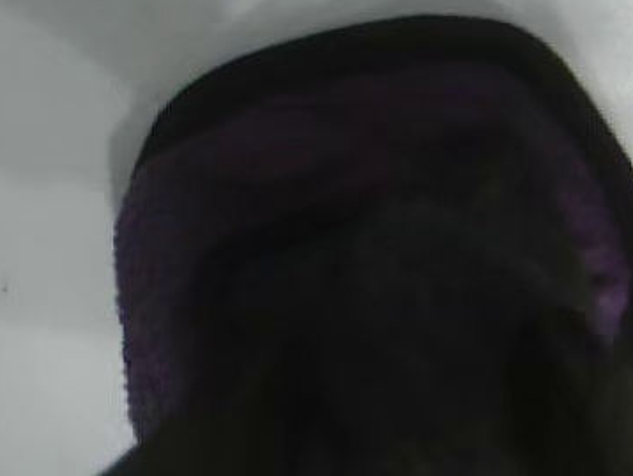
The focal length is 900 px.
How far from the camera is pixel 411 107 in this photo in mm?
133

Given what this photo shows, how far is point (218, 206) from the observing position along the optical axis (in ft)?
0.444

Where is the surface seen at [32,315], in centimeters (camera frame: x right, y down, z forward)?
(-5.3, 1.4, 17.9)

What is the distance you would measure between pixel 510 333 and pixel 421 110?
3.7 cm

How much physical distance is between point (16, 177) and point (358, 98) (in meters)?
0.069

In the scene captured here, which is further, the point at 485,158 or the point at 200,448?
the point at 485,158

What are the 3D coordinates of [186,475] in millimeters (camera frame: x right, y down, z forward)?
(-11, 21, 84)

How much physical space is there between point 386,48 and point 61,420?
101mm

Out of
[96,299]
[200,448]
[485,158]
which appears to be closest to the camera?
[200,448]

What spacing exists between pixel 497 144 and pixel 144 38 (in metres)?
0.062

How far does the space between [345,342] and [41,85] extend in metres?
0.079

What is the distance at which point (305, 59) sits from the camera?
14.1cm

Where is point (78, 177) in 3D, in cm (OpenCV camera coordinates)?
(-4.2, -1.1, 16.6)

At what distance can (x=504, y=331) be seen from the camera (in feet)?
0.373

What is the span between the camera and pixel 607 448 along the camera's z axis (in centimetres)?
8.4

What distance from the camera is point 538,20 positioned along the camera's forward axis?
135mm

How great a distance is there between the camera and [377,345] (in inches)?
4.48

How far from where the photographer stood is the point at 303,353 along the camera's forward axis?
0.382 ft

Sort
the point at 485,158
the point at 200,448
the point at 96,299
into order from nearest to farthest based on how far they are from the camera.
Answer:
the point at 200,448 → the point at 485,158 → the point at 96,299

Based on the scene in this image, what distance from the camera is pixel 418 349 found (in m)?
0.113

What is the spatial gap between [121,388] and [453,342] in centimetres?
8.9

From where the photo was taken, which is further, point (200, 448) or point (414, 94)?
point (414, 94)

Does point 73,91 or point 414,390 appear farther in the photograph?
point 73,91
